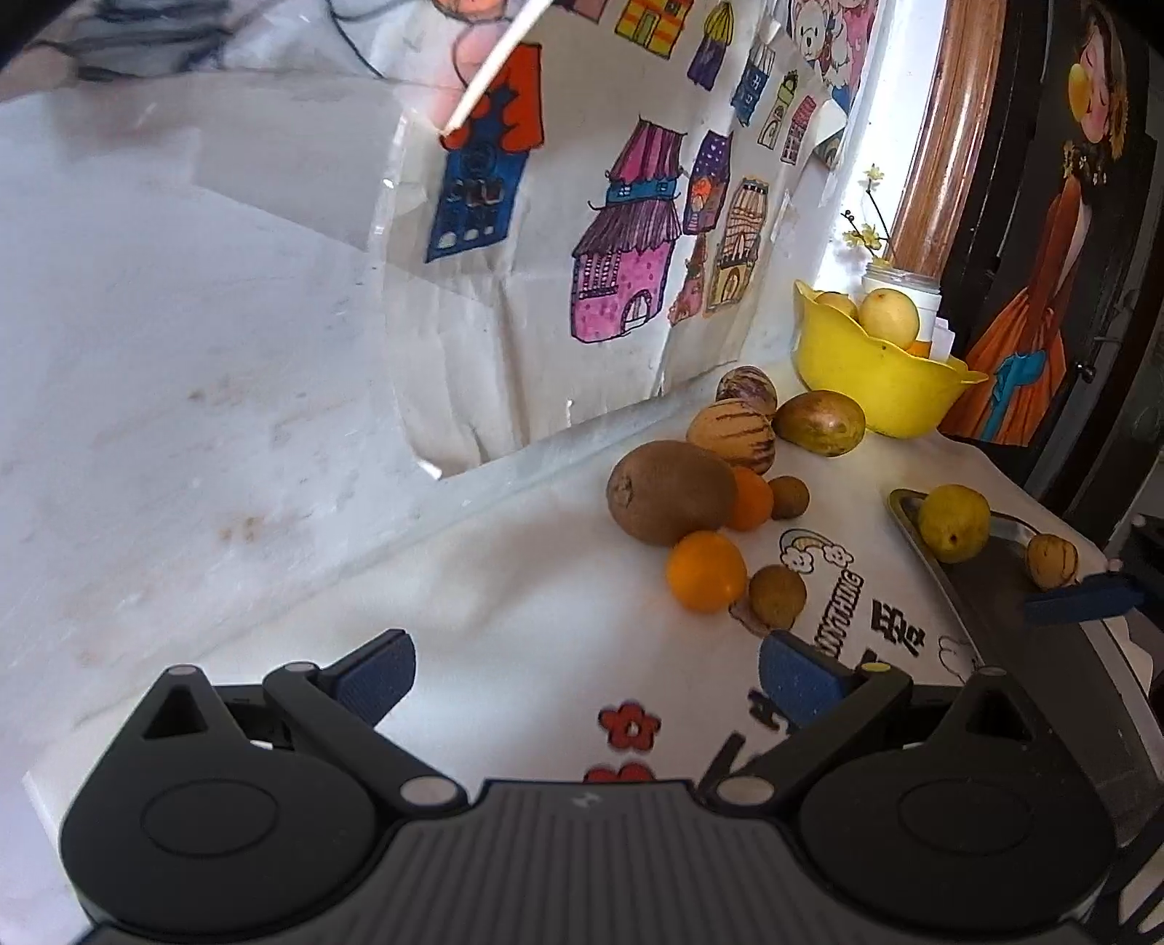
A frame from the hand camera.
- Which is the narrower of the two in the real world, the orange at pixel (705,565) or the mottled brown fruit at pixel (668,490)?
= orange
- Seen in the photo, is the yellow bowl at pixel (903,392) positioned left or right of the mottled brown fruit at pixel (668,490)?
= right
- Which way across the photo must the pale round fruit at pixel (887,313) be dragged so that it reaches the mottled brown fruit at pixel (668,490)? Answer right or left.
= left
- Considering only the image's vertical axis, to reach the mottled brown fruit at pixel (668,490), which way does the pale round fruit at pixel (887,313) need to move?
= down
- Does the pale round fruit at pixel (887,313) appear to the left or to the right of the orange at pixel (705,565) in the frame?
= right
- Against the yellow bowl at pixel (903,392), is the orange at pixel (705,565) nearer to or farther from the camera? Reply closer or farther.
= closer
